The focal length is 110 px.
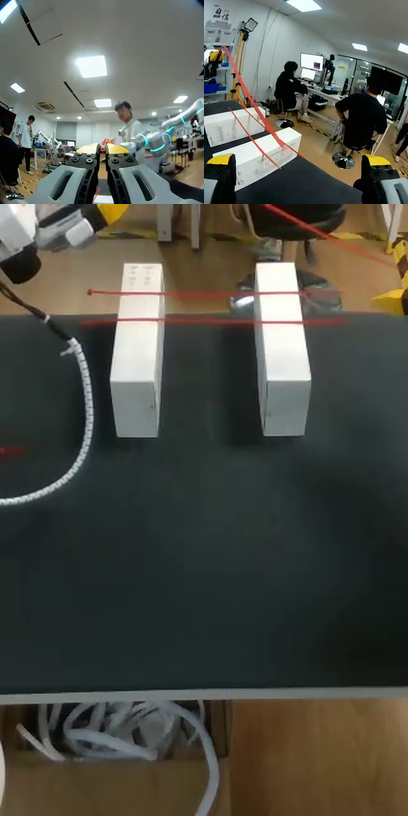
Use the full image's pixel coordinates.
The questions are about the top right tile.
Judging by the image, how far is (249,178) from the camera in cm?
22.2

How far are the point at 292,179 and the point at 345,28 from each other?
3.64 m

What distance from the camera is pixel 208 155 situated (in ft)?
0.83

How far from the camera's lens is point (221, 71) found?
1751 mm

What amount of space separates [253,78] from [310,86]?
56.41 inches

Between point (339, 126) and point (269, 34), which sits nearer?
point (339, 126)

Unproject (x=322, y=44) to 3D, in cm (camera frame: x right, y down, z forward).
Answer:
(76.9, -253.5, 440.8)

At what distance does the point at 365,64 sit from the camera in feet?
16.46

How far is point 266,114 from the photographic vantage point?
87.22 inches

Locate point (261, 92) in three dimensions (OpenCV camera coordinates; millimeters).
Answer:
(-1199, -251, 2814)

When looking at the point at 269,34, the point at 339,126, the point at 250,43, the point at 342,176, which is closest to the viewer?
the point at 342,176

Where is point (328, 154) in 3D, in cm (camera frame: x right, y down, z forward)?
(35.5, 78.8, 153.7)

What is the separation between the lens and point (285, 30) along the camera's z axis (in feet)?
8.93

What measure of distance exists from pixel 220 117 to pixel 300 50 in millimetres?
3642

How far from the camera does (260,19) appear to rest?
200.5 cm

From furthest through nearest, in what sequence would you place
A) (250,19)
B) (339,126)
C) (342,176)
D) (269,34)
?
1. (269,34)
2. (339,126)
3. (250,19)
4. (342,176)

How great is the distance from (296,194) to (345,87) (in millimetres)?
5124

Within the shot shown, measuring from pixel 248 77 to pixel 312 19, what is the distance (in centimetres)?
243.3

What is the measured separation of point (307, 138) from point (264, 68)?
2.02 m

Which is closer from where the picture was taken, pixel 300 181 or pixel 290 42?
pixel 300 181

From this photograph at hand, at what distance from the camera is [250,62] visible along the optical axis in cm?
227.5

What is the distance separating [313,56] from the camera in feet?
7.85

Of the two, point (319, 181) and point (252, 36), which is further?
point (252, 36)
